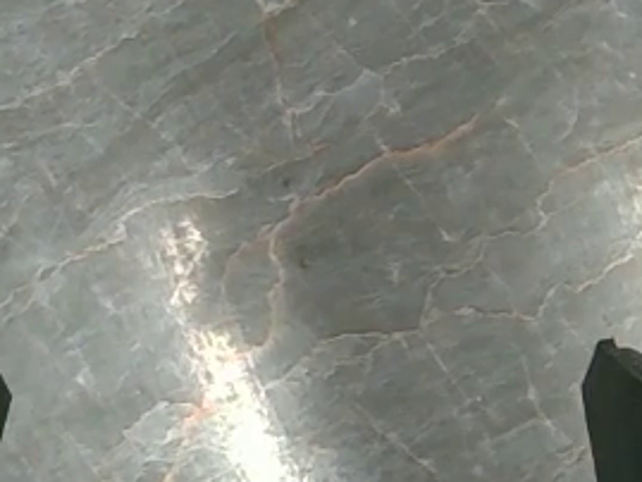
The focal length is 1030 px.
Q1. Depth estimate for the point at (251, 51), please. In millimetres, please.
A1. 346mm.

Q2. Let me check the distance from the point at (91, 440) to the point at (423, 476). In millimetres, please.
A2. 115mm.

Q3. i need the depth for the point at (585, 32)
In millimetres, please.
A3. 346mm.

Q4. distance the point at (445, 25) and the point at (70, 318)
In millimetres, please.
A4. 161mm.

